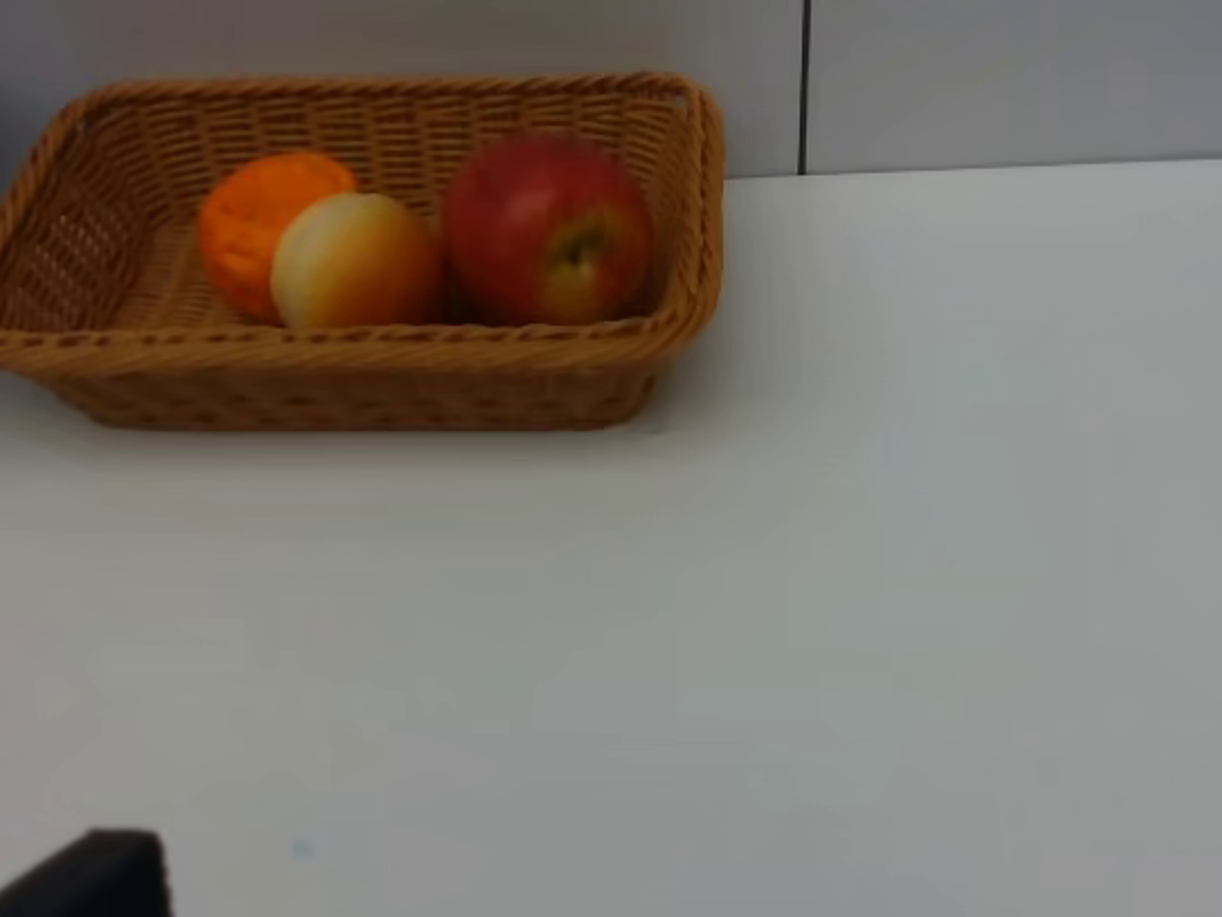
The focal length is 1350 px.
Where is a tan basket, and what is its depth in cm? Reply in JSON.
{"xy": [84, 297], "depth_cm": 58.3}
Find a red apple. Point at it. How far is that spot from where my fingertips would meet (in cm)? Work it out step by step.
Where the fingertips would meet: at (726, 896), depth ≈ 12.0 cm
Red apple: at (549, 219), depth ≈ 52.5 cm
Ahead = object depth - fingertip depth = 52.5 - 12.0 = 40.5 cm
Right of the fingertips ≈ -5.3 cm
Down from the fingertips ≈ -15.8 cm
Total distance = sqrt(ahead^2 + right^2 + down^2) = sqrt(40.5^2 + (-5.3)^2 + (-15.8)^2) = 43.8 cm
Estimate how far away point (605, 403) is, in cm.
54.2
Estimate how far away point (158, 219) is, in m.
0.635
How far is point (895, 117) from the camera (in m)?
0.664
